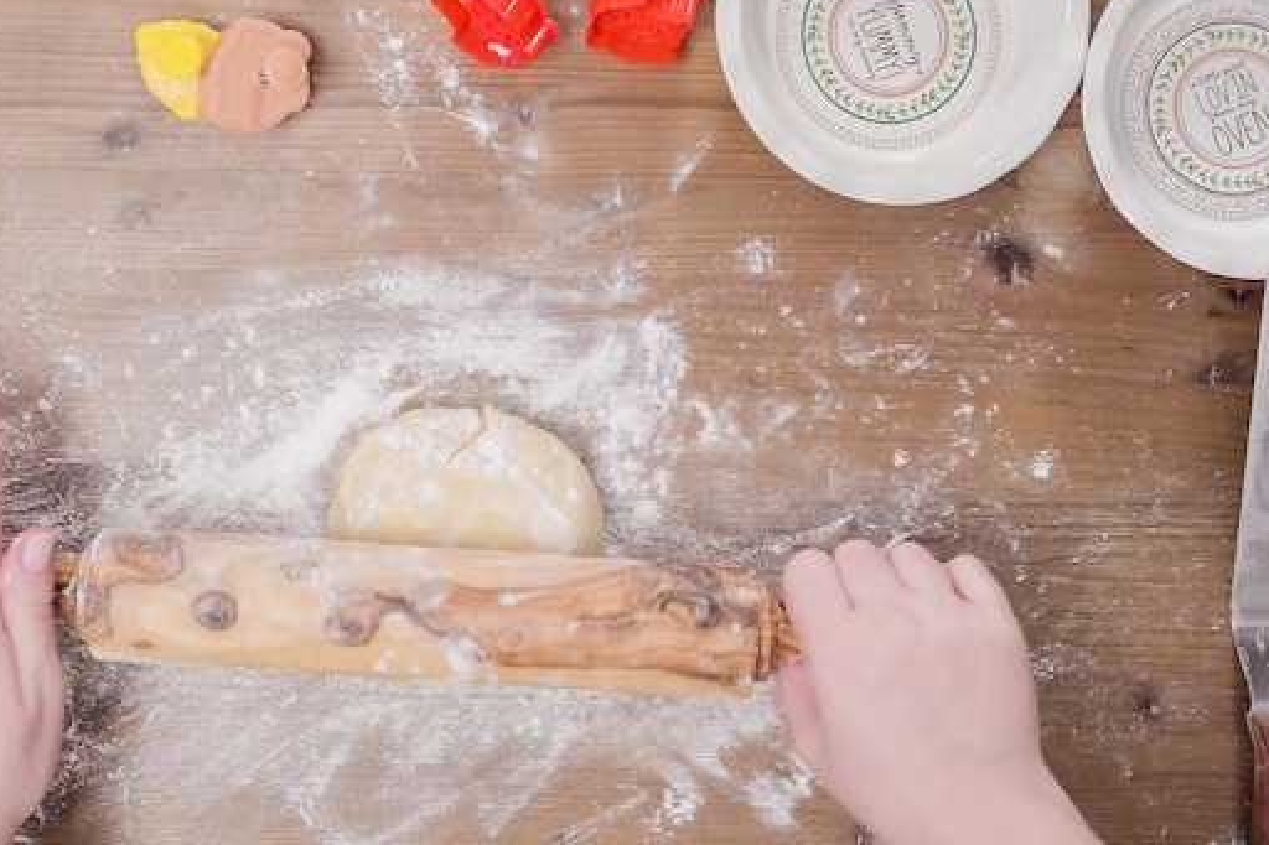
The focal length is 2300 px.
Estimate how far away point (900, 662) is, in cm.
86.7
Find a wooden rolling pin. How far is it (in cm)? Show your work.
Location: (425, 610)
Edges: (63, 591), (791, 635)
Apparent span = √((791 - 63)² + (635 - 591)²) = 729 px
Actual span ≈ 27.0 cm
Distance = focal length × actual span / apparent span = 2300 × 27.0 / 729 = 85.2 cm
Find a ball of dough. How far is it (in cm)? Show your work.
Location: (467, 486)
Edges: (343, 477), (598, 496)
Apparent span = √((598 - 343)² + (496 - 477)²) = 256 px
Actual span ≈ 10.0 cm
Distance = focal length × actual span / apparent span = 2300 × 10.0 / 256 = 89.8 cm
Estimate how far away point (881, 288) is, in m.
0.942
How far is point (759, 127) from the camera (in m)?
0.911
